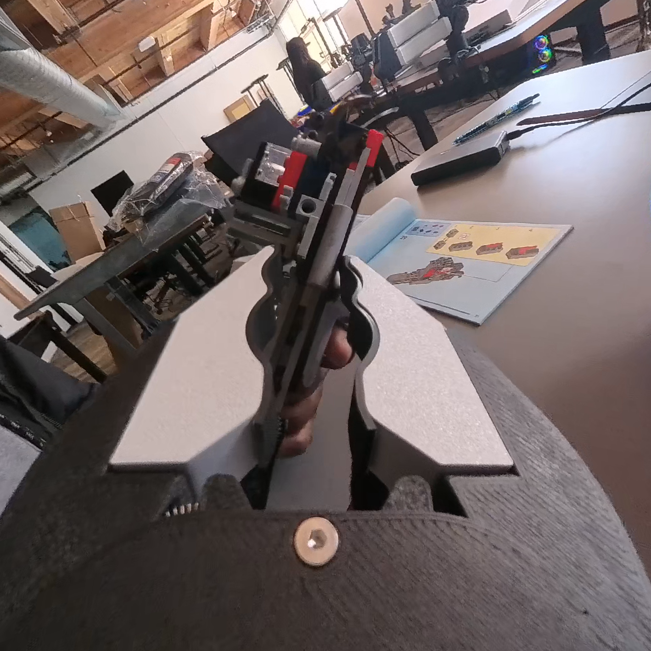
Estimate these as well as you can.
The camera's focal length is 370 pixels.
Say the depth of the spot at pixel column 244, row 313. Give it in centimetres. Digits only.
9.8
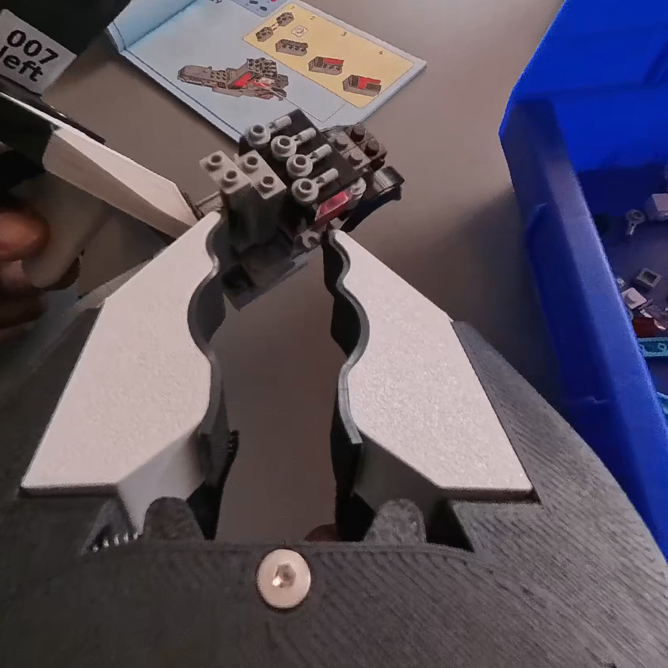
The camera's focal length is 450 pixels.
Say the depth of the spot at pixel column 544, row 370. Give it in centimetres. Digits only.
21.3
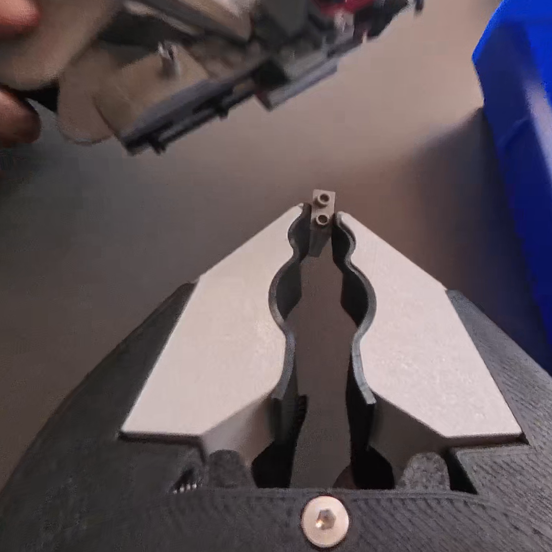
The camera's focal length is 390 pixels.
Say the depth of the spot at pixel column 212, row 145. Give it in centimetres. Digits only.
20.7
